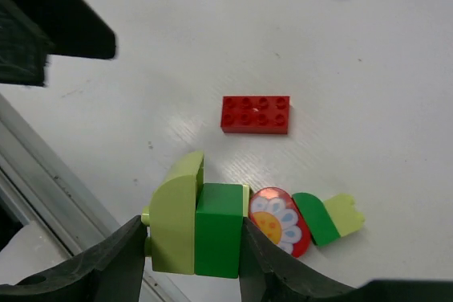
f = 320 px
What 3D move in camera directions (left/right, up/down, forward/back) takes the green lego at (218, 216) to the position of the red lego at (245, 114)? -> Right 3.3 centimeters; up 7.8 centimeters; forward 16.6 centimeters
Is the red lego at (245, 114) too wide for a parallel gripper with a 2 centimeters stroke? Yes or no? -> Yes
